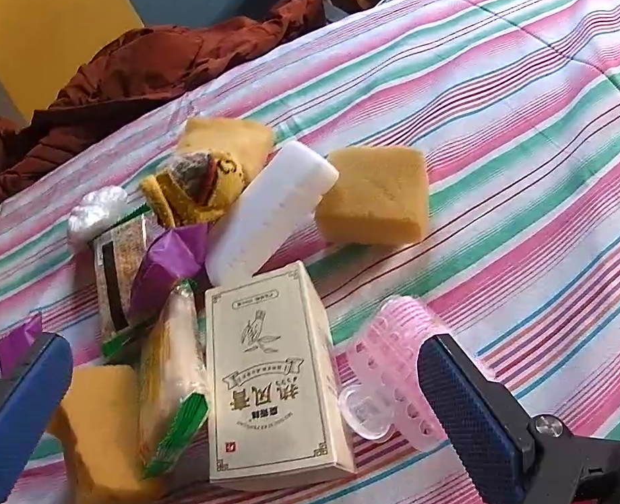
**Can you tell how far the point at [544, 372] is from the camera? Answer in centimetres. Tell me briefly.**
Roughly 17.8 centimetres.

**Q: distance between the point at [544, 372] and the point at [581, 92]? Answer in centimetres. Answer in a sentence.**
I get 22.7 centimetres.

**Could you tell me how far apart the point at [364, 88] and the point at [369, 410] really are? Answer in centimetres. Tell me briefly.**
26.9 centimetres or so.

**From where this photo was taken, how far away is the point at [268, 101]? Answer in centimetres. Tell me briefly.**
Estimated at 37.2 centimetres.

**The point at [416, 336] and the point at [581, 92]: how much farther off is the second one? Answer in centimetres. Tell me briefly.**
Close to 8.7 centimetres.

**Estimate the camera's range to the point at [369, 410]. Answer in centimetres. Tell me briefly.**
Roughly 17.6 centimetres.

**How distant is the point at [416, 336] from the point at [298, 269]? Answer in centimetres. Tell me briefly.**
Roughly 6.3 centimetres.

